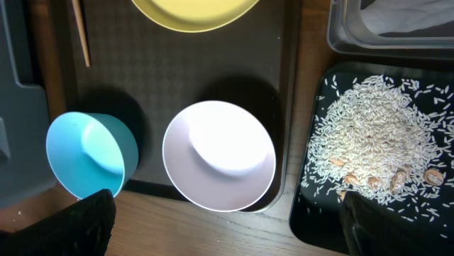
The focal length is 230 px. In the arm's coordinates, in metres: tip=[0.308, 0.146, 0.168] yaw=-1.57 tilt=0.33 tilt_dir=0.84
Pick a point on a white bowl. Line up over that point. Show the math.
White bowl: pixel (220, 155)
Spot straight below the gripper: (263, 128)
Error right in the picture: about -0.050 m
Error up in the picture: about -0.038 m
Picture right, in the arm's axes = (cos(yaw), sin(yaw)) = (cos(-1.57), sin(-1.57)) = (0.001, -1.000)
Picture up, in the arm's axes = (-sin(yaw), cos(yaw)) = (1.000, 0.001)
Move = error right * picture right + error up * picture up = -0.050 * (0.001, -1.000) + (-0.038) * (1.000, 0.001) = (-0.038, 0.050) m
Goal = tip + move = (0.308, 0.146) + (-0.038, 0.050) = (0.270, 0.196) m
Length of the move = sqrt((-0.038)^2 + 0.050^2) = 0.063 m
Lined up already (within 0.02 m)? 0.063 >= 0.02, so no
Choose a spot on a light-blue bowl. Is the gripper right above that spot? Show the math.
Light-blue bowl: pixel (92, 149)
Spot straight below the gripper: (263, 128)
Error right in the picture: about -0.246 m
Error up in the picture: about -0.049 m
Picture right, in the arm's axes = (cos(yaw), sin(yaw)) = (cos(-1.57), sin(-1.57)) = (0.001, -1.000)
Picture up, in the arm's axes = (-sin(yaw), cos(yaw)) = (1.000, 0.001)
Move = error right * picture right + error up * picture up = -0.246 * (0.001, -1.000) + (-0.049) * (1.000, 0.001) = (-0.049, 0.246) m
Goal = tip + move = (0.308, 0.146) + (-0.049, 0.246) = (0.259, 0.392) m
Length of the move = sqrt((-0.049)^2 + 0.246^2) = 0.251 m
Lined up (within 0.02 m)? 0.251 >= 0.02, so no
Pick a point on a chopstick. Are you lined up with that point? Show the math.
Chopstick: pixel (82, 27)
Spot straight below the gripper: (263, 128)
Error right in the picture: about -0.234 m
Error up in the picture: about 0.117 m
Picture right, in the arm's axes = (cos(yaw), sin(yaw)) = (cos(-1.57), sin(-1.57)) = (0.001, -1.000)
Picture up, in the arm's axes = (-sin(yaw), cos(yaw)) = (1.000, 0.001)
Move = error right * picture right + error up * picture up = -0.234 * (0.001, -1.000) + 0.117 * (1.000, 0.001) = (0.117, 0.234) m
Goal = tip + move = (0.308, 0.146) + (0.117, 0.234) = (0.425, 0.380) m
Length of the move = sqrt(0.117^2 + 0.234^2) = 0.262 m
Lined up (within 0.02 m)? 0.262 >= 0.02, so no
